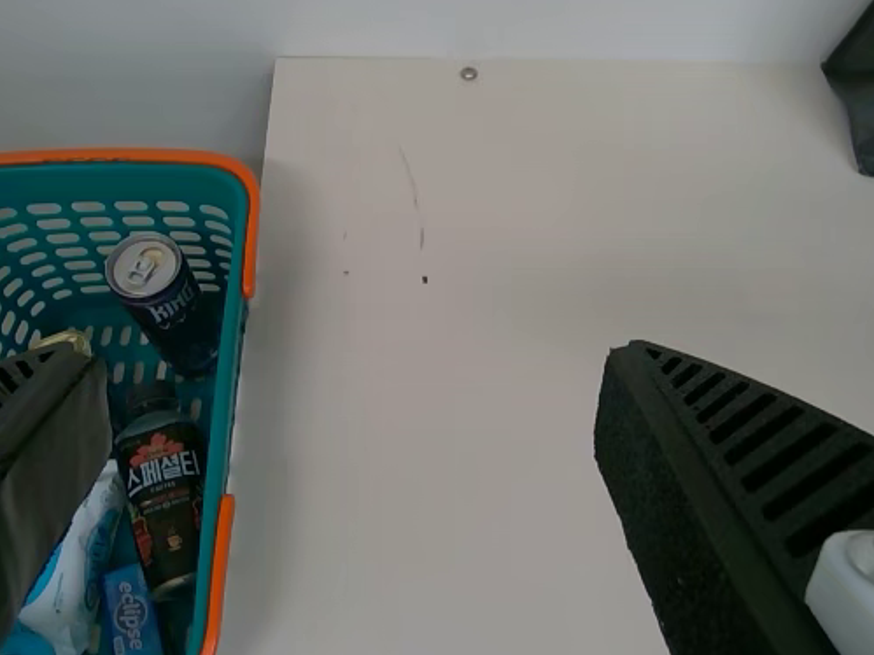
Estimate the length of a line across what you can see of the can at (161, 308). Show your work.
Actual span ≈ 5.3 cm
Edge pixels: (140, 325), (197, 282)
Span in pixels = √((197 - 140)² + (325 - 282)²) = 71 px
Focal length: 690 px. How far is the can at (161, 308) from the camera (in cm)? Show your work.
Depth = focal length × actual span / span in pixels = 690 × 5.3 / 71 = 51.5 cm
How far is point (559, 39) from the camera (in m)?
0.582
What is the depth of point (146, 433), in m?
0.522
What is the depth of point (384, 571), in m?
0.411
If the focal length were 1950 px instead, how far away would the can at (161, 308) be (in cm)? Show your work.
Depth = focal length × actual span / span in pixels = 1950 × 5.3 / 71 = 145.6 cm
